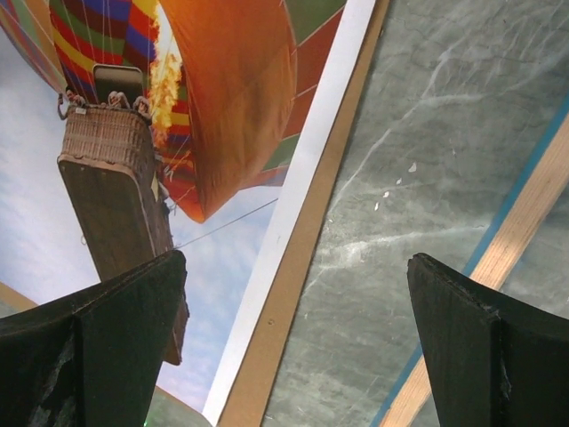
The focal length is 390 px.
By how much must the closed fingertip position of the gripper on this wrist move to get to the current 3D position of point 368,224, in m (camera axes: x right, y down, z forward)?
(0.045, -0.011, 0.075)

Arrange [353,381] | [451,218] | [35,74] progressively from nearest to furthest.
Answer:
[451,218] → [353,381] → [35,74]

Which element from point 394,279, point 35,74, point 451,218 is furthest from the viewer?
point 35,74

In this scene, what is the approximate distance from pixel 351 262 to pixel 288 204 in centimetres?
5.3

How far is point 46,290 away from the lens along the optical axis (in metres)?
0.358

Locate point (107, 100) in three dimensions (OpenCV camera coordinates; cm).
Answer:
(-12.3, -7.9, 27.5)

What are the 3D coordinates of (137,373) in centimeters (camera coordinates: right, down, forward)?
(-4.2, 4.5, 11.2)

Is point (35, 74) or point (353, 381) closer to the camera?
point (353, 381)

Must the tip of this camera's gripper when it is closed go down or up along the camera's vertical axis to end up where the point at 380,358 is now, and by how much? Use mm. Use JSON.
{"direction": "down", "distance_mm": 76}

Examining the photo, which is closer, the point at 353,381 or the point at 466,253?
the point at 466,253

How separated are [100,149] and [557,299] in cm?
30.8

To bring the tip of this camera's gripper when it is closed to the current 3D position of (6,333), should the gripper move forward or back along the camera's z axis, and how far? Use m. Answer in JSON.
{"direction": "back", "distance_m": 0.074}

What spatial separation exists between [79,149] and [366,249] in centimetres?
22.5

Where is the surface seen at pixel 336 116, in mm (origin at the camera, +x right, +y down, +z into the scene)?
(29, -54, 214)

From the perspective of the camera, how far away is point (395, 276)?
0.226 metres

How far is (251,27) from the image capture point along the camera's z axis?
0.718 ft

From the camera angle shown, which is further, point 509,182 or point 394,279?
point 394,279

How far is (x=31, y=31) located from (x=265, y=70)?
0.619ft

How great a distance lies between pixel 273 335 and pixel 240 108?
154 mm

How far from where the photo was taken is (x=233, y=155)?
0.247 meters

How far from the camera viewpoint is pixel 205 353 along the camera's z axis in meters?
0.300

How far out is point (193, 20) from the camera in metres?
0.232

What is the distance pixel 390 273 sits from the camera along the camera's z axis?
8.93 inches

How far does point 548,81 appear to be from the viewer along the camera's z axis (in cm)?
17.1

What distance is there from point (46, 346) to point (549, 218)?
211 millimetres

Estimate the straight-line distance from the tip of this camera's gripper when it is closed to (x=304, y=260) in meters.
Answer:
0.098

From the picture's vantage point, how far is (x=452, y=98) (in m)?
0.189
